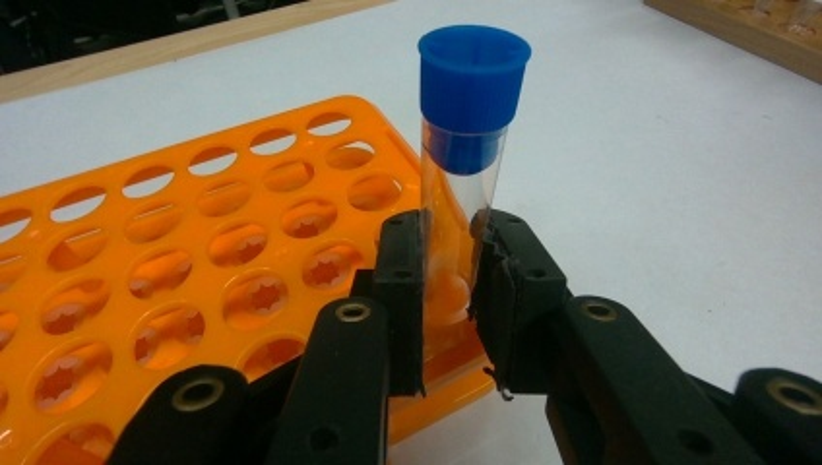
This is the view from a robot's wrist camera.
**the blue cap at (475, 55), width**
12 mm, roughly.

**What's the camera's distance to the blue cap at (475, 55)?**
Its depth is about 55 mm.

